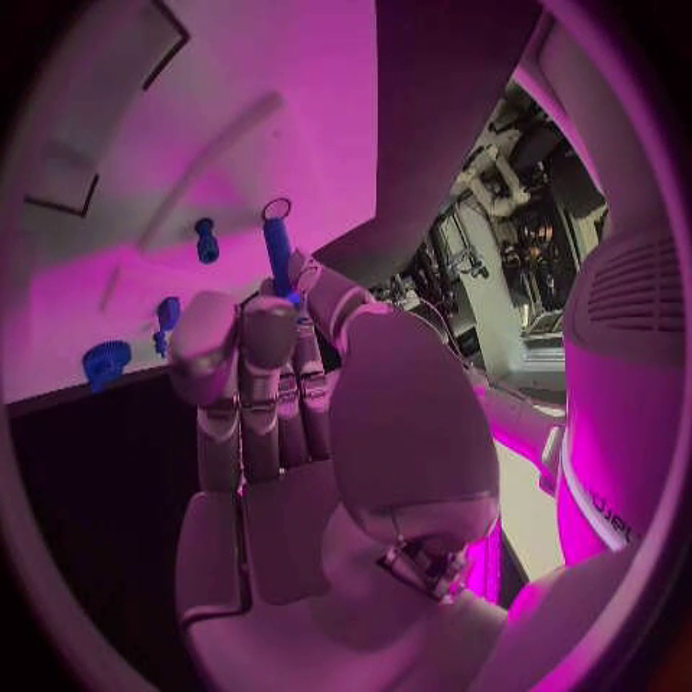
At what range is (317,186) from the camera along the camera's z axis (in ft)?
0.42

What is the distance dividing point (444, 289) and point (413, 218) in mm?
362

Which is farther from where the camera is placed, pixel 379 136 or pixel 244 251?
pixel 244 251

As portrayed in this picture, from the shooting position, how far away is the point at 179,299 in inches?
5.53

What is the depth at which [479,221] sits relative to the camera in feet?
7.17

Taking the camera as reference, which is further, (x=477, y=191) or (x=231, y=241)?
(x=477, y=191)

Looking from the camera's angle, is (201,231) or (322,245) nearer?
(201,231)

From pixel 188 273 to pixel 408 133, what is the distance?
195mm

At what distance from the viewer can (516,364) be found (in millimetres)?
2268

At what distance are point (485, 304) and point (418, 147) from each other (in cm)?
296.2

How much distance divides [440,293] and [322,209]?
0.51 metres

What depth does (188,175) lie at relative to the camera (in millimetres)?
63

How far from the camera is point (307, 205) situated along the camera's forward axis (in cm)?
14.3

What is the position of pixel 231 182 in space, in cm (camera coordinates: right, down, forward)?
(-6.1, -7.2, 8.3)

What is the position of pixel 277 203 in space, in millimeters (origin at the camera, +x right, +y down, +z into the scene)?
(-46, -80, 120)

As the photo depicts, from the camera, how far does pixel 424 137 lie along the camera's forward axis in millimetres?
118

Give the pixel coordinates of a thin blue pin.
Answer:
(277, 247)

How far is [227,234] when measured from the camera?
0.12 m
